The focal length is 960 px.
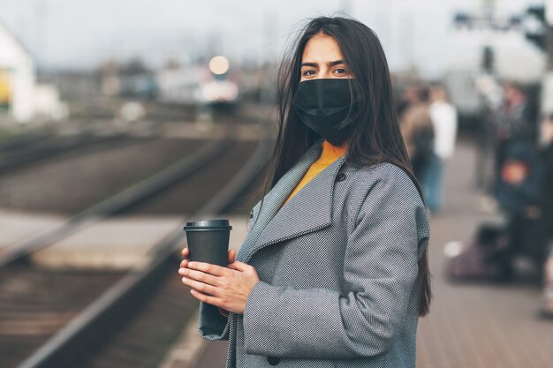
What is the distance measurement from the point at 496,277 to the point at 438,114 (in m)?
5.82

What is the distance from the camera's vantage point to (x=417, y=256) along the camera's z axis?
228 centimetres

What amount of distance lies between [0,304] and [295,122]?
22.8 ft

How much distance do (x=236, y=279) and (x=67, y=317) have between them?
6.40 metres

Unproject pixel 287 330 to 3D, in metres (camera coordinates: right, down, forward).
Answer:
(0.03, 0.34, 2.26)

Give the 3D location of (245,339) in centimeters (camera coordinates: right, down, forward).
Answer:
(-8, 38, 233)

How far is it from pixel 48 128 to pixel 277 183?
40232mm

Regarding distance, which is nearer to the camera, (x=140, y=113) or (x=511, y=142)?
(x=511, y=142)

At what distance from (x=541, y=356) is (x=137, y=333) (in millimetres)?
3254

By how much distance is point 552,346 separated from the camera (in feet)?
23.0

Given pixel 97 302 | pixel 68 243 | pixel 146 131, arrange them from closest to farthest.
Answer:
1. pixel 97 302
2. pixel 68 243
3. pixel 146 131

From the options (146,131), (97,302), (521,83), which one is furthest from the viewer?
(146,131)

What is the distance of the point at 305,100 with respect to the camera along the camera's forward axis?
245cm

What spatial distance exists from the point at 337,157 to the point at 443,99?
44.0ft

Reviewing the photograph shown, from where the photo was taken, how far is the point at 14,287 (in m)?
9.70

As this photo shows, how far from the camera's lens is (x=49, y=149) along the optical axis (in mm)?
29328

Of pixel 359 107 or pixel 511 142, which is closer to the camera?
pixel 359 107

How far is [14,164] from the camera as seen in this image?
948 inches

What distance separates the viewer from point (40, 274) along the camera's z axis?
10516 mm

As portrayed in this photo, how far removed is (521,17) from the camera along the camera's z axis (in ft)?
43.2

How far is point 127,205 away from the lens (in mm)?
16688

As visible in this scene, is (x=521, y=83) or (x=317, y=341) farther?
(x=521, y=83)

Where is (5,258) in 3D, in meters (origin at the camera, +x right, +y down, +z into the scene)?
(-3.11, 0.85, 11.07)
